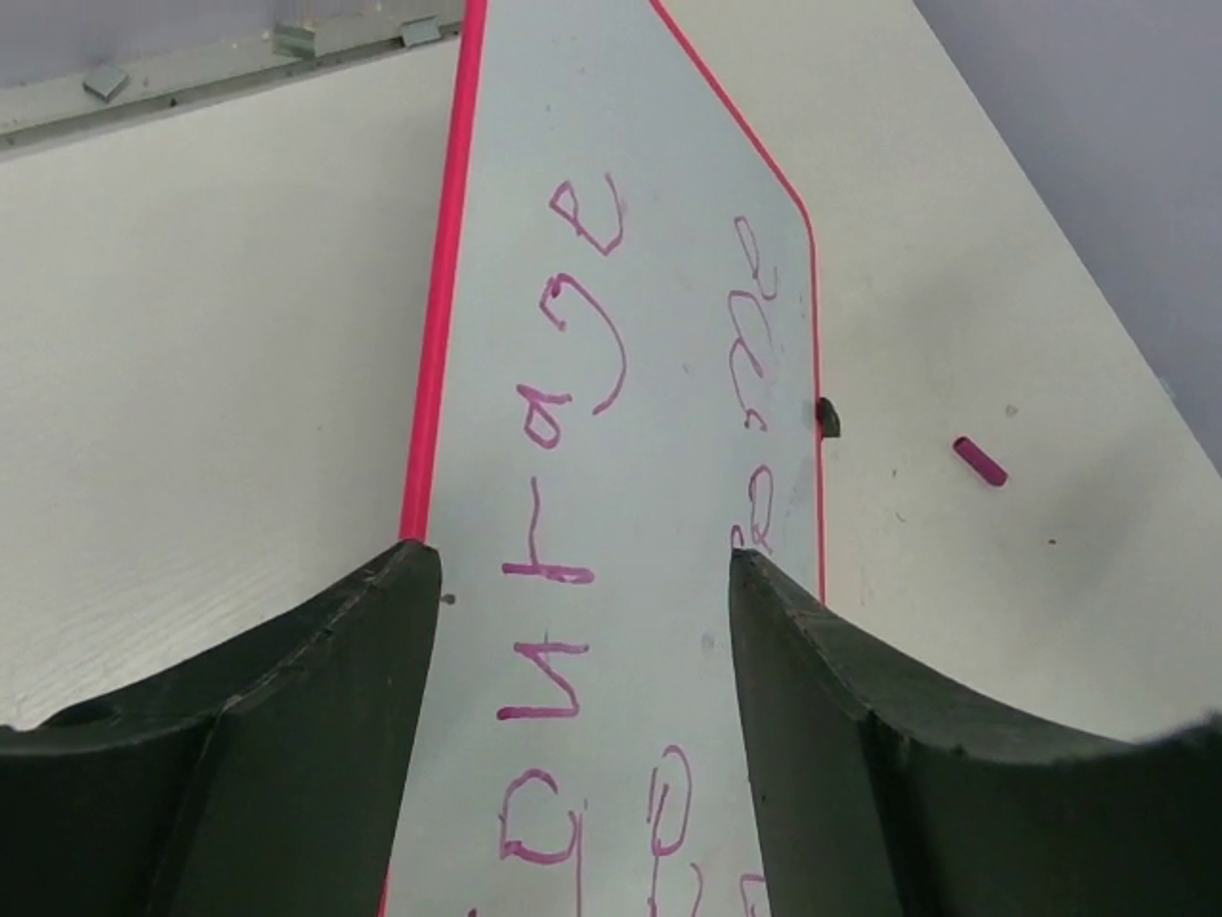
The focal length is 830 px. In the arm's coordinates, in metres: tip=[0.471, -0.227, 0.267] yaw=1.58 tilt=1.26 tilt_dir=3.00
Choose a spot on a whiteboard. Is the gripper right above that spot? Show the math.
Whiteboard: at (613, 453)
Spot straight below the gripper: (464, 622)
Gap right in the picture ≈ 0.058 m
Gap up in the picture ≈ 0.066 m
Picture right, in the arm's axes = (cos(yaw), sin(yaw)) = (cos(1.58), sin(1.58)) = (-0.009, 1.000)
Picture up, in the arm's axes = (-sin(yaw), cos(yaw)) = (-1.000, -0.009)
Move = gap right × picture right + gap up × picture up = 0.058 × (-0.009, 1.000) + 0.066 × (-1.000, -0.009) = (-0.067, 0.057) m
New position = tip + move = (0.471, -0.227) + (-0.067, 0.057) = (0.404, -0.170) m
Distance to move = √((-0.067)² + 0.057²) = 0.088 m
Lined up (within 0.02 m)? 0.088 ≥ 0.02, so no
